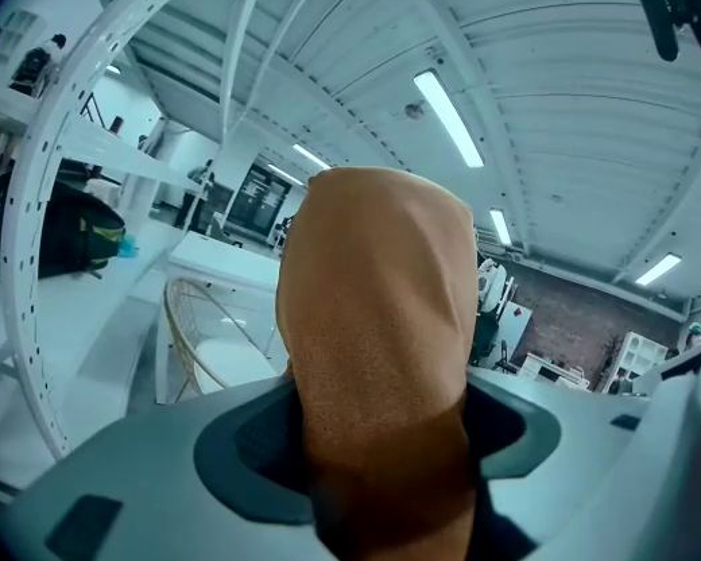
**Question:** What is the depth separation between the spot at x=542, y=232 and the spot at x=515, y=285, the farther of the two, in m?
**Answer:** 1.10 metres.

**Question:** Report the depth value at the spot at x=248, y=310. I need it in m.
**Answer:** 2.21 metres.

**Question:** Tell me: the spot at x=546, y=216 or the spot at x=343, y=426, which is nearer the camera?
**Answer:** The spot at x=343, y=426.

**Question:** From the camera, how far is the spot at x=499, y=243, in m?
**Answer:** 3.88 metres.

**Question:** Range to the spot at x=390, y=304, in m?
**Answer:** 0.07 metres.

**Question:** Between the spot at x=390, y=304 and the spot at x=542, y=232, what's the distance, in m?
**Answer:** 4.40 metres.

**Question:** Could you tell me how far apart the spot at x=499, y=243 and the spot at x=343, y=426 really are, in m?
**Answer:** 5.18 metres.

